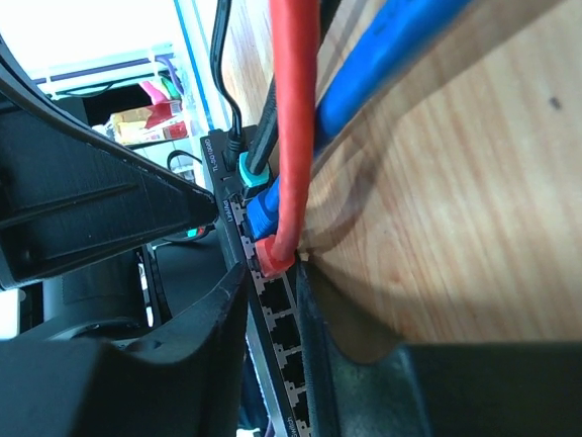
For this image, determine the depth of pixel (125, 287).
25.1 cm
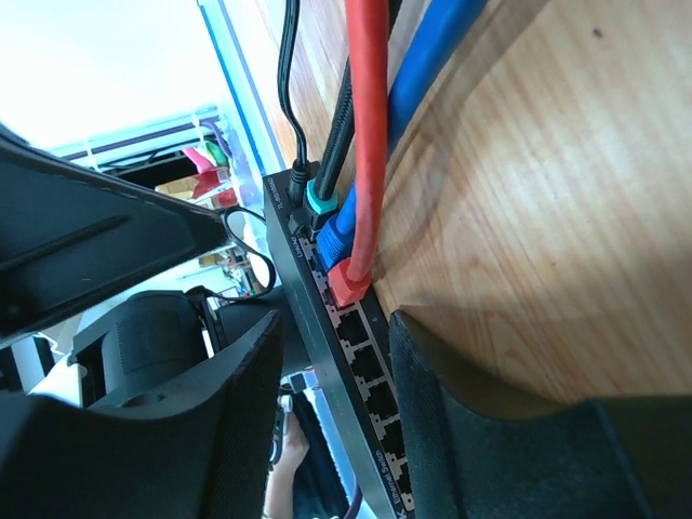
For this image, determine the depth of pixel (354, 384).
15.6 cm
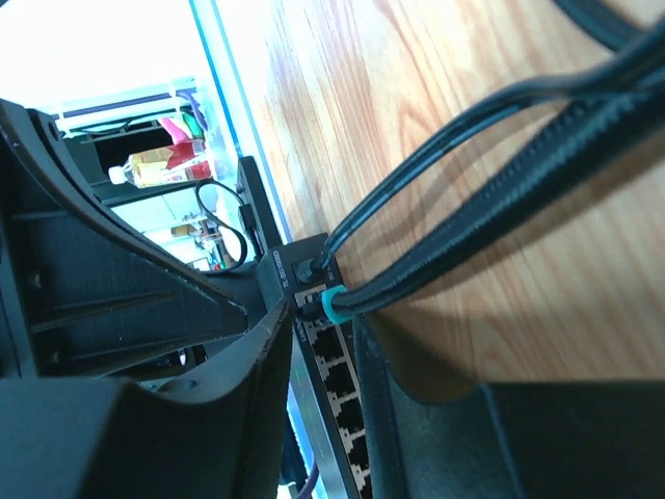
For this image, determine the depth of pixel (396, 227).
10.1 cm
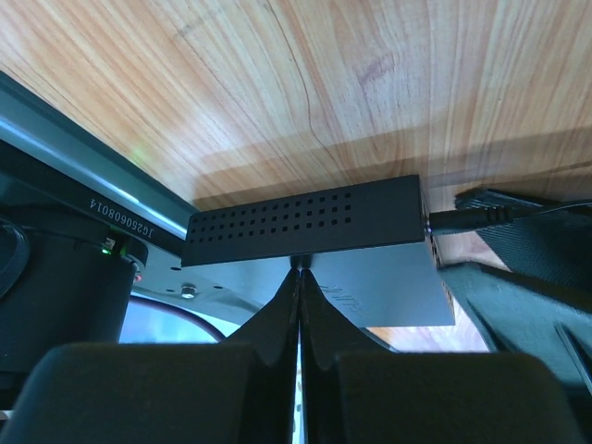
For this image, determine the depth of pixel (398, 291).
16.4 cm
